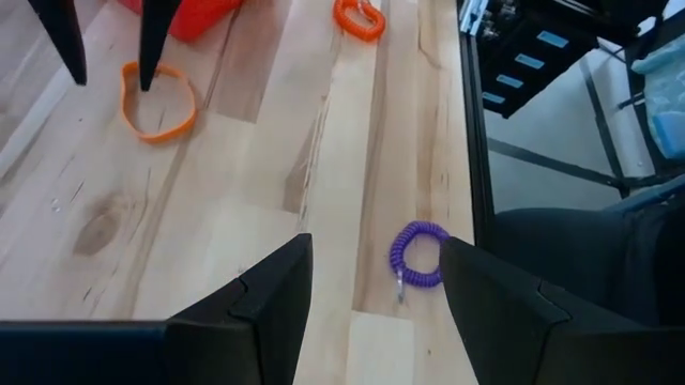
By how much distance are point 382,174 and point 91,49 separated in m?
0.228

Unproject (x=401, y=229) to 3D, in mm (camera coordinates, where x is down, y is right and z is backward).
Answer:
(25, 42, -255)

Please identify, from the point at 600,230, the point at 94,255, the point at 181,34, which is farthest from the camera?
the point at 600,230

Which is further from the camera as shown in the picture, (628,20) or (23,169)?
(628,20)

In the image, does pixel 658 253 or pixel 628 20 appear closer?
pixel 628 20

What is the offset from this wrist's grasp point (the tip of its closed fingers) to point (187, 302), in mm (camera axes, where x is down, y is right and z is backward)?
(41, -98, -84)

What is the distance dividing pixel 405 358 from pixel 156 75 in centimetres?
25.9

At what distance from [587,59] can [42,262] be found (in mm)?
2730

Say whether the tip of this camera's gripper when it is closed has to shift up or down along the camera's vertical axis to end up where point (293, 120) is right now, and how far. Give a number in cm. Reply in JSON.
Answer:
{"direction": "up", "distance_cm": 7.7}

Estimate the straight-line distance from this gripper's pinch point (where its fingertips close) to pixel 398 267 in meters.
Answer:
0.133

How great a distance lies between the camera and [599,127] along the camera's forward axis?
1862 millimetres

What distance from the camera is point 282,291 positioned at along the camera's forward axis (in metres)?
0.073

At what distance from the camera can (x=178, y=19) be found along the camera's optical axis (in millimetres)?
241

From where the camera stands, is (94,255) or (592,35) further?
(592,35)

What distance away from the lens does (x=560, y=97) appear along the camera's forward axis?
6.142 feet

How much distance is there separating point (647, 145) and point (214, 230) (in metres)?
2.445

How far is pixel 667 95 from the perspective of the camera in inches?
72.18

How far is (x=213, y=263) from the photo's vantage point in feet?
0.677

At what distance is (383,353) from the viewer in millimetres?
213

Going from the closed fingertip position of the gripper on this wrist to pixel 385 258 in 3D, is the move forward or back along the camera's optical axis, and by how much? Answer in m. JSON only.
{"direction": "forward", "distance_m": 0.132}

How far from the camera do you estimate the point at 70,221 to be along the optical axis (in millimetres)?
193

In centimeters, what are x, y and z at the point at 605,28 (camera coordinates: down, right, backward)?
(-23.1, 36.0, -47.4)

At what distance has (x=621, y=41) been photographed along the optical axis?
1.589ft

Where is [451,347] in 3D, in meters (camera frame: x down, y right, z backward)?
(0.100, 0.070, -0.228)

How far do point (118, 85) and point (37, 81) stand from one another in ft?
0.146

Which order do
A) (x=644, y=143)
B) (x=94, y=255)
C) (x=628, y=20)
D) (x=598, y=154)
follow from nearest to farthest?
(x=94, y=255) → (x=628, y=20) → (x=598, y=154) → (x=644, y=143)

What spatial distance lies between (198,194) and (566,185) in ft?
5.762
